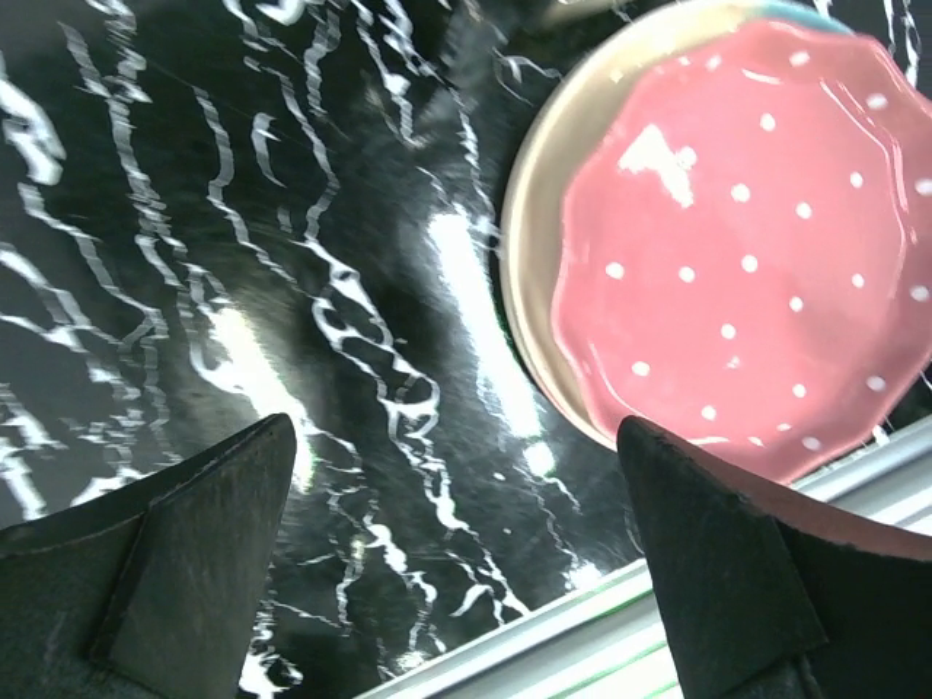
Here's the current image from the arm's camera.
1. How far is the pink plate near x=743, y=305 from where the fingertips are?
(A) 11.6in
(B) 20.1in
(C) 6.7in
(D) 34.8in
(C)
